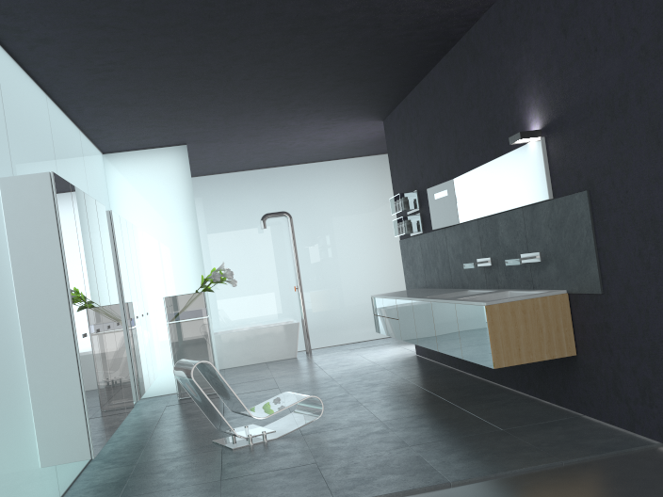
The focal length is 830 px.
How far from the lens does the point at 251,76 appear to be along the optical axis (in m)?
9.38

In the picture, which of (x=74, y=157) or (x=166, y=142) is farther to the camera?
(x=166, y=142)

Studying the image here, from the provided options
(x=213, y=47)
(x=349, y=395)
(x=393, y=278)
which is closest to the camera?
(x=213, y=47)

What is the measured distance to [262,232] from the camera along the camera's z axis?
1694cm

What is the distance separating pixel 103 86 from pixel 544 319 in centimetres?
518

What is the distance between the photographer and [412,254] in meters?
12.6

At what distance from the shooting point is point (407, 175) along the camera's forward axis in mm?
12262

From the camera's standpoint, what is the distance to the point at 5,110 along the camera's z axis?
6972 mm

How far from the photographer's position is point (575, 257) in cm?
669

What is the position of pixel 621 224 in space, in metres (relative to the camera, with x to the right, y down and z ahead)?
(2.07, -0.17, 5.90)

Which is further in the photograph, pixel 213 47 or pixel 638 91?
pixel 213 47

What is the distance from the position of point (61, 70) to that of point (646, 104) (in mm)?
5436

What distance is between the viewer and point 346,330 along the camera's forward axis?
17.1 meters

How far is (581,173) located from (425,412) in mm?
3008

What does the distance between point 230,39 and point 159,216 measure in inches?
218

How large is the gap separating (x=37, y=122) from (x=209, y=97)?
2.41 m

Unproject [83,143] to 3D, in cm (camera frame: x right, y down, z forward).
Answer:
(-323, -136, 1106)

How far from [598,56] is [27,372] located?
4.80m

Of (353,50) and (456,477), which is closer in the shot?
(456,477)

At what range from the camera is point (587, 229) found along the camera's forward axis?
641 cm

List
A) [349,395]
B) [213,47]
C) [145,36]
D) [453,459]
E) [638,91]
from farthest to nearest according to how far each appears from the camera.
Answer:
[349,395], [213,47], [145,36], [453,459], [638,91]

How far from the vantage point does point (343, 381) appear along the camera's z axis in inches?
449

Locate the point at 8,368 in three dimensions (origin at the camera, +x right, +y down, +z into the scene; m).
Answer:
(-2.25, 0.84, 5.88)
